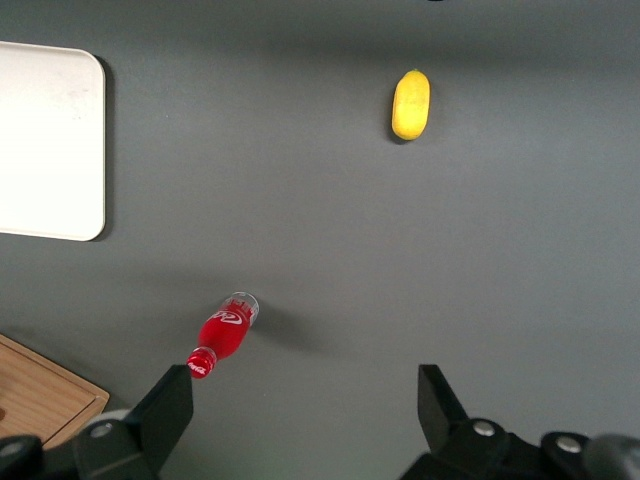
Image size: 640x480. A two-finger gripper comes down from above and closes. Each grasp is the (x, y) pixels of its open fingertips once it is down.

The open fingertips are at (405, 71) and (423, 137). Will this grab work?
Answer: Yes

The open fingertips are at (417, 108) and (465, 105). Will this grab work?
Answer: No

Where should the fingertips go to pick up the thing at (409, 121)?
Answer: [[384, 105], [432, 108]]

